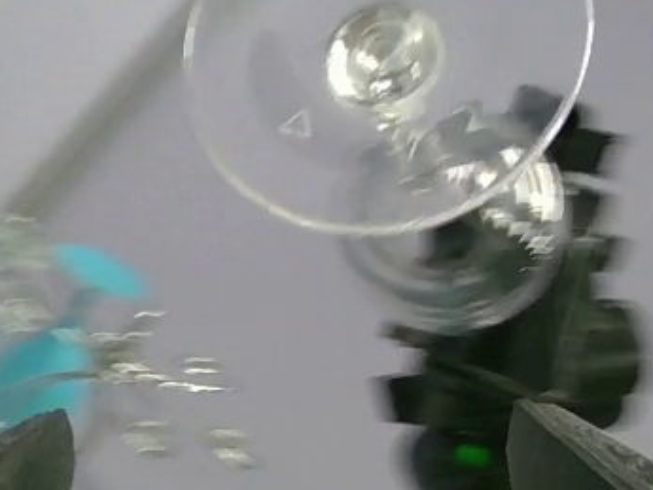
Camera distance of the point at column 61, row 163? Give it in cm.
107.9
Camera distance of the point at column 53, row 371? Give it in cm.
65.3
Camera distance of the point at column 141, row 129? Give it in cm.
107.0
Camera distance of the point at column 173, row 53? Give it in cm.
106.9
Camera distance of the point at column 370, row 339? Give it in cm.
93.6
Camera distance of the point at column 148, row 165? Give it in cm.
105.8
